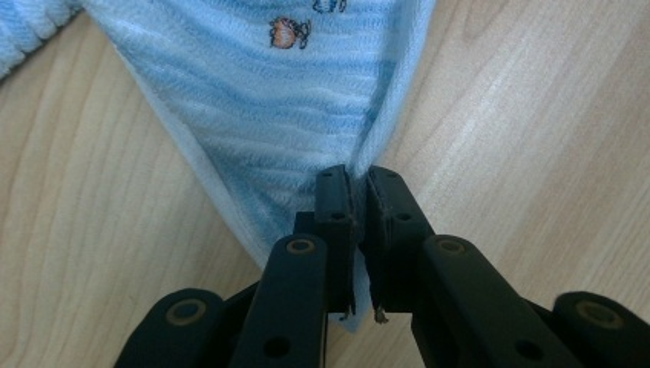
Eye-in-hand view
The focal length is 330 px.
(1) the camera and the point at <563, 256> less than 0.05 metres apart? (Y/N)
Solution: N
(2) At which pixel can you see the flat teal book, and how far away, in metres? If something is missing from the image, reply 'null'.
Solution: null
